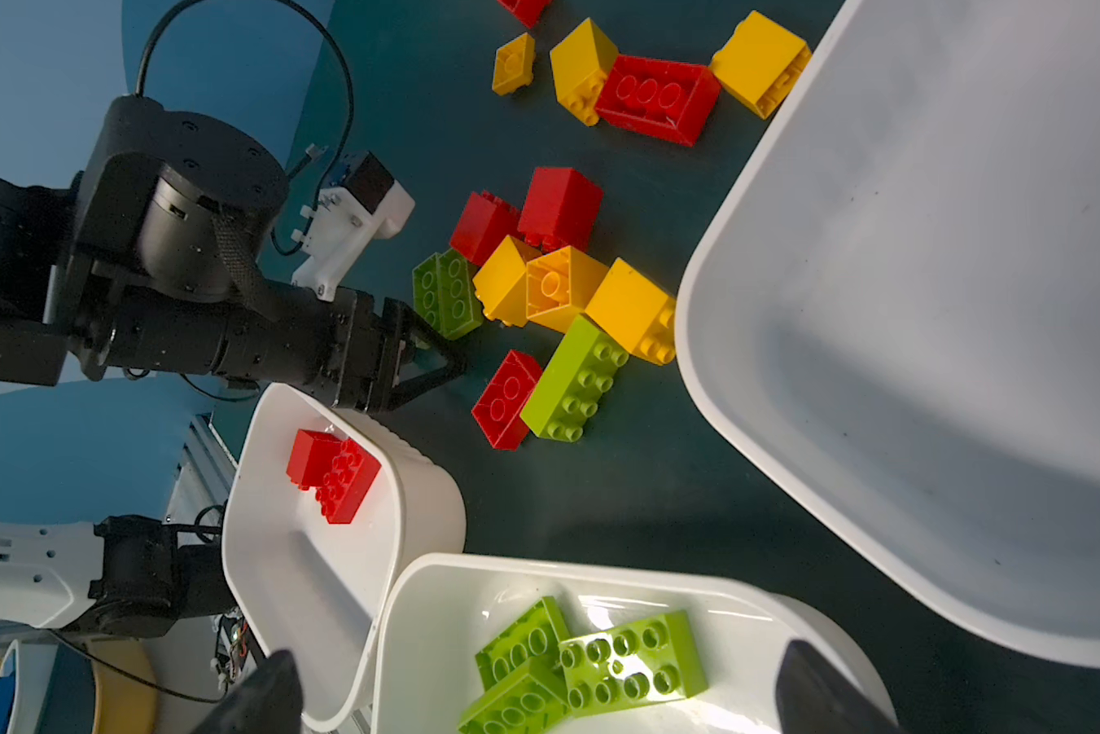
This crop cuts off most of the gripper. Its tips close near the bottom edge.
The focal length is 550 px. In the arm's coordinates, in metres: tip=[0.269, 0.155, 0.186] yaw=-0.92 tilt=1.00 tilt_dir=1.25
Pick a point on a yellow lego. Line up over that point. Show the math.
Yellow lego: at (759, 63)
Spot straight below the gripper: (756, 612)
Gap right in the image ≈ 0.016 m
Gap up in the image ≈ 0.225 m
Image right, in the arm's axes = (cos(yaw), sin(yaw)) = (cos(-0.92), sin(-0.92)) = (0.606, -0.796)
Image up, in the arm's axes = (-sin(yaw), cos(yaw)) = (0.796, 0.606)
Move = gap right × image right + gap up × image up = 0.016 × (0.606, -0.796) + 0.225 × (0.796, 0.606) = (0.189, 0.124) m
Target = tip + move = (0.269, 0.155) + (0.189, 0.124) = (0.458, 0.279) m
Length of the move = √(0.189² + 0.124²) = 0.226 m
Already lined up (within 0.02 m)? 0.226 ≥ 0.02, so no
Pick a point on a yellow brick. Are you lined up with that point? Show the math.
Yellow brick: at (628, 308)
Spot straight below the gripper: (756, 612)
Gap right in the image ≈ -0.056 m
Gap up in the image ≈ 0.124 m
Image right, in the arm's axes = (cos(yaw), sin(yaw)) = (cos(-0.92), sin(-0.92)) = (0.606, -0.796)
Image up, in the arm's axes = (-sin(yaw), cos(yaw)) = (0.796, 0.606)
Move = gap right × image right + gap up × image up = -0.056 × (0.606, -0.796) + 0.124 × (0.796, 0.606) = (0.065, 0.120) m
Target = tip + move = (0.269, 0.155) + (0.065, 0.120) = (0.334, 0.275) m
Length of the move = √(0.065² + 0.120²) = 0.136 m
Lined up (within 0.02 m)? 0.136 ≥ 0.02, so no
